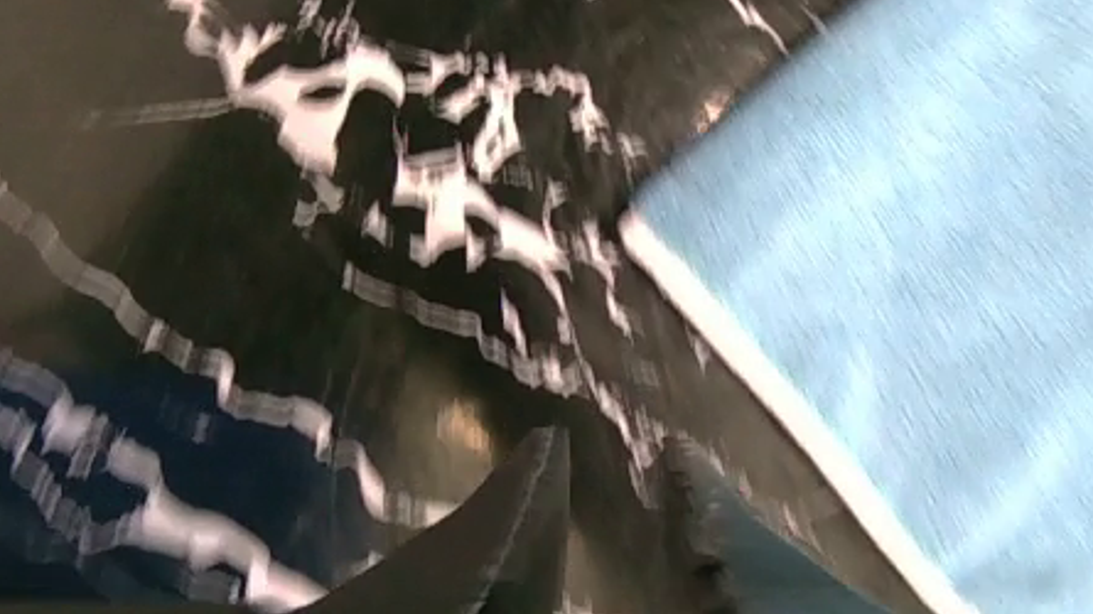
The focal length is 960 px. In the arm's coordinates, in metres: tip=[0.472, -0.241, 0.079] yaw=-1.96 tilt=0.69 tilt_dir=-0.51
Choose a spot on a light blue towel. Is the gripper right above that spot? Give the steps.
Light blue towel: at (1050, 244)
Where the gripper would land: (585, 366)
Offset right in the picture: about 0.105 m
Offset up in the picture: about 0.029 m
Picture right, in the arm's axes = (cos(yaw), sin(yaw)) = (cos(-1.96), sin(-1.96)) = (-0.379, -0.925)
Picture up, in the arm's axes = (-sin(yaw), cos(yaw)) = (0.925, -0.379)
Move = offset right * picture right + offset up * picture up = 0.105 * (-0.379, -0.925) + 0.029 * (0.925, -0.379) = (-0.013, -0.108) m
Target = tip + move = (0.472, -0.241) + (-0.013, -0.108) = (0.459, -0.349) m
Distance to move = sqrt((-0.013)^2 + (-0.108)^2) = 0.109 m
Lined up (within 0.02 m)? 0.109 >= 0.02, so no
